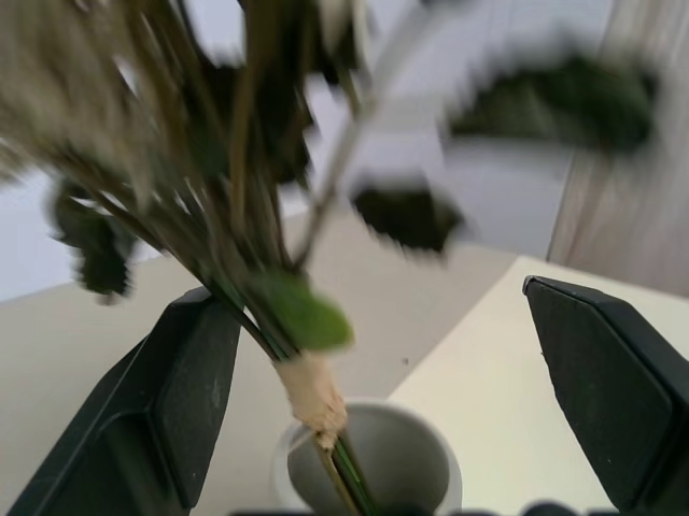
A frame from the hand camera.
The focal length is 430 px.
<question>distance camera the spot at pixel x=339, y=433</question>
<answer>12.3cm</answer>
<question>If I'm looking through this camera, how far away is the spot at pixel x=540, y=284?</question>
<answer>9.7cm</answer>
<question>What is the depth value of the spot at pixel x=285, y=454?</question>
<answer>14.4cm</answer>
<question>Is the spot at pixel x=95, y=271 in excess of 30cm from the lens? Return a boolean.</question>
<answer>False</answer>
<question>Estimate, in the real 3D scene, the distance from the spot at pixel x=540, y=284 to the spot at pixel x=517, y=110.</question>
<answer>4.1cm</answer>
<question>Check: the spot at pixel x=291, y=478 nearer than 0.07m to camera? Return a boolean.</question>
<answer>False</answer>
